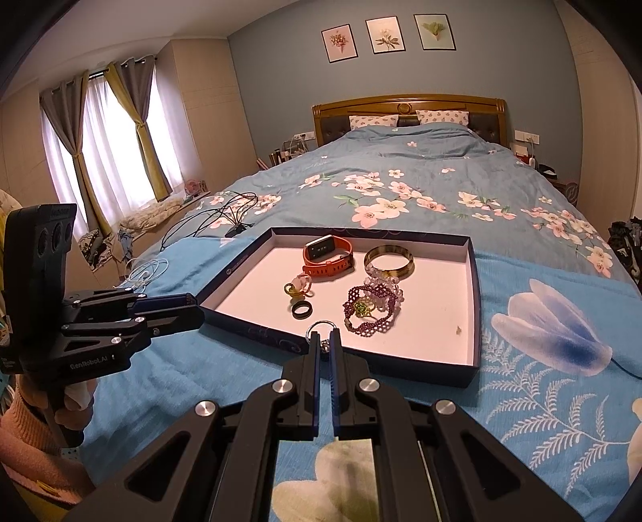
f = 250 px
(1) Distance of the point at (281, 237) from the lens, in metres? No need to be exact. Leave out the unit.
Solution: 0.4
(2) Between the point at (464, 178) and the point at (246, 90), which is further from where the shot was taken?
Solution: point at (246, 90)
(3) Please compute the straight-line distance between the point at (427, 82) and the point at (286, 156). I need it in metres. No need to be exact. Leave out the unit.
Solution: 1.6
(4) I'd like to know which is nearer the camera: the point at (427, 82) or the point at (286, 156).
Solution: point at (427, 82)
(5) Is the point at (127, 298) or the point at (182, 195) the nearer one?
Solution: point at (127, 298)
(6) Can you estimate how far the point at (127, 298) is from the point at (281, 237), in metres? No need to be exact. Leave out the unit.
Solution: 0.3
